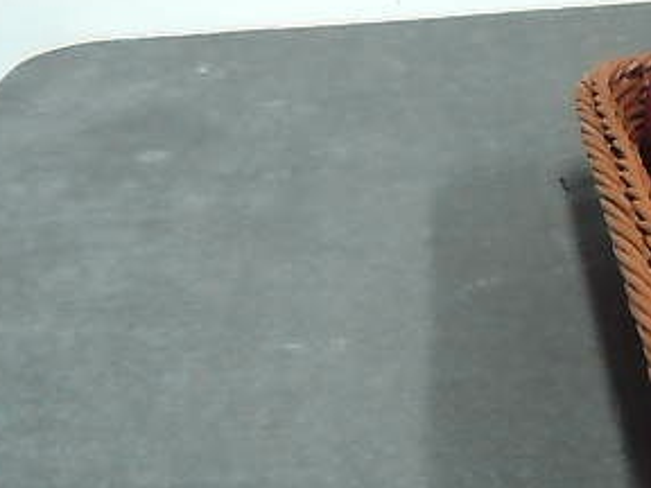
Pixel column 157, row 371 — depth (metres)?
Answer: 0.373 m.
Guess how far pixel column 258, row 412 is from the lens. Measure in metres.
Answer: 0.345 m.
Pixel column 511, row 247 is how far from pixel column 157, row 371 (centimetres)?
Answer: 15.4 cm.
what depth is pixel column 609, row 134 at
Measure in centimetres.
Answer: 36.4 cm.
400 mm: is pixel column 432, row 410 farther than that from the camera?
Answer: No.
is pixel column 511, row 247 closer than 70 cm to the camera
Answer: Yes.
